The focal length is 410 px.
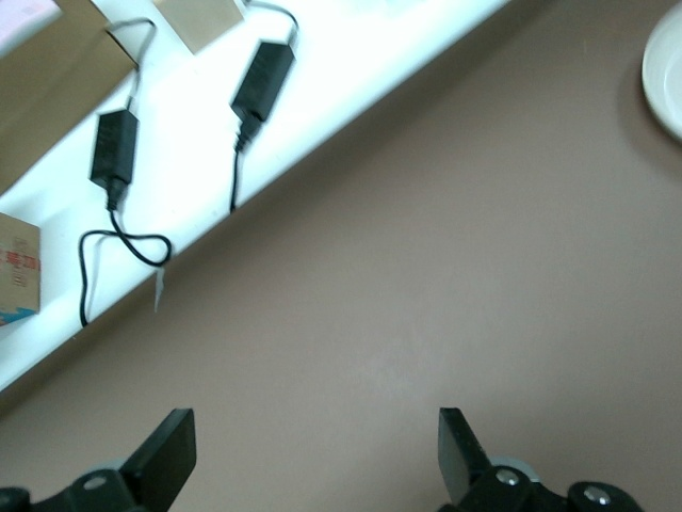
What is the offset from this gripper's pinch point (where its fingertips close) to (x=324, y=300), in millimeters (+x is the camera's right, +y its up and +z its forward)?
(-11, 20, 275)

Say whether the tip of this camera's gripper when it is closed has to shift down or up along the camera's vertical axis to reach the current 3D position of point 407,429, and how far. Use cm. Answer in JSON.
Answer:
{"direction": "down", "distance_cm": 9.5}

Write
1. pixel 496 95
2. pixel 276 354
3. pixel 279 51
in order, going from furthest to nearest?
pixel 279 51 → pixel 496 95 → pixel 276 354

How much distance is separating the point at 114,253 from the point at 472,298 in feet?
1.39

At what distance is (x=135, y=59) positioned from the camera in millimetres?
594

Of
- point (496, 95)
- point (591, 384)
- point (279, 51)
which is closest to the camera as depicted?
point (591, 384)

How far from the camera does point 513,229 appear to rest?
0.42m

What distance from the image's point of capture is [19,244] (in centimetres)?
51.0

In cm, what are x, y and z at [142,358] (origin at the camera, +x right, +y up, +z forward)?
(-23.0, -11.2, 46.7)

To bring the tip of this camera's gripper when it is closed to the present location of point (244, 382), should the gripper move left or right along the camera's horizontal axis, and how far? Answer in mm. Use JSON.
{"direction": "left", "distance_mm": 94}

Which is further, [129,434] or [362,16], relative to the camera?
[362,16]

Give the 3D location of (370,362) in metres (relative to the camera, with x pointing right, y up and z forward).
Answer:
(0.026, -0.101, 0.410)

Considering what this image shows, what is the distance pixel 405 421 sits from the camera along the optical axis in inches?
15.21

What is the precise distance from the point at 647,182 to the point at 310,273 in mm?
349

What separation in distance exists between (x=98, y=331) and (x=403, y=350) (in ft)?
1.19

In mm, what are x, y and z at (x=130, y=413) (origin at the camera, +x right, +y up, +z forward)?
(-235, -168, 450)

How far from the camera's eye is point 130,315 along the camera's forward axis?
0.49m

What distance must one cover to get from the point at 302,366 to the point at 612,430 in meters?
0.28

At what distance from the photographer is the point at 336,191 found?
1.555 ft

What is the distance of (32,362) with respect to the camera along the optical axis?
0.49 meters

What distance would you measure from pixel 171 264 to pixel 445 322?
325 millimetres

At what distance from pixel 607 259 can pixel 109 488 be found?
1.395 ft

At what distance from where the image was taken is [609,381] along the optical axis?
35.9cm

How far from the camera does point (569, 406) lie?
1.182 feet

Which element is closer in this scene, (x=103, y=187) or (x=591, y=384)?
(x=591, y=384)

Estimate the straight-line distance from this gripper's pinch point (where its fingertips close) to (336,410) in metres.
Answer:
0.25
